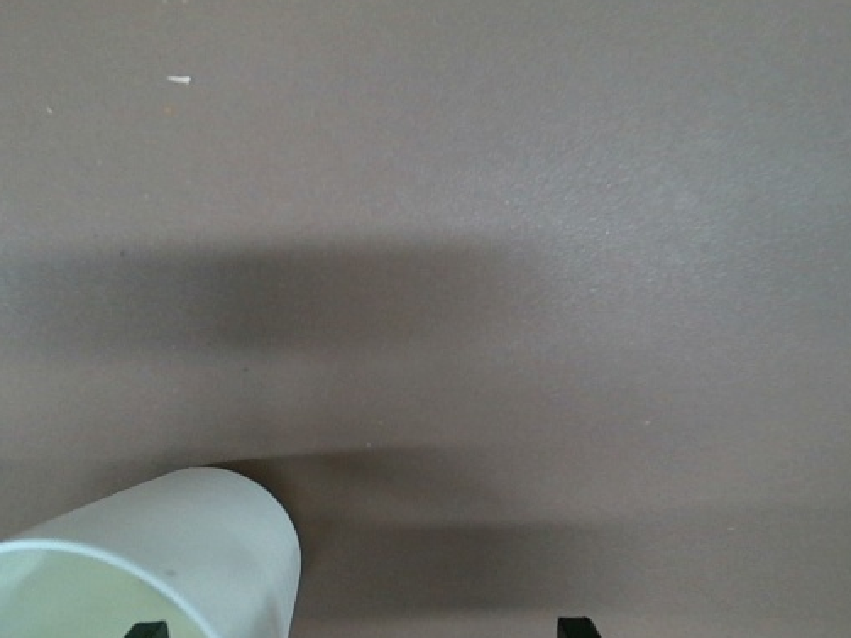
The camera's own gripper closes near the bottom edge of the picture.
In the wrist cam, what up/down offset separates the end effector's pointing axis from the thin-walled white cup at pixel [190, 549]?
Up 0.029m.
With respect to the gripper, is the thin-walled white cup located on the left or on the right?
Left.
